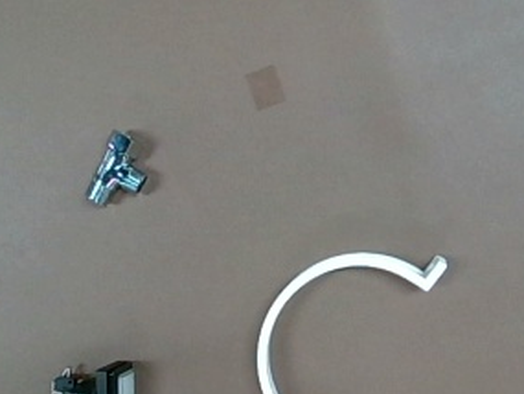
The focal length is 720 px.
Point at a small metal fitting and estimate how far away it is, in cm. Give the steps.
Location: (116, 173)
Endpoints: (102, 165), (144, 183)
Size in the image = √((144 - 102)² + (183 - 165)²) = 46 px
Physical size ≈ 3.5 cm
Depth = focal length × physical size / size in the image = 720 × 3.5 / 46 = 54.8 cm
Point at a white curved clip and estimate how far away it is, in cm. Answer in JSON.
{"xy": [427, 278], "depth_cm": 53.7}
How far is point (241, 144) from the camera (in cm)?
55.7
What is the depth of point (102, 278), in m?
0.57
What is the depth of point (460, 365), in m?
0.56
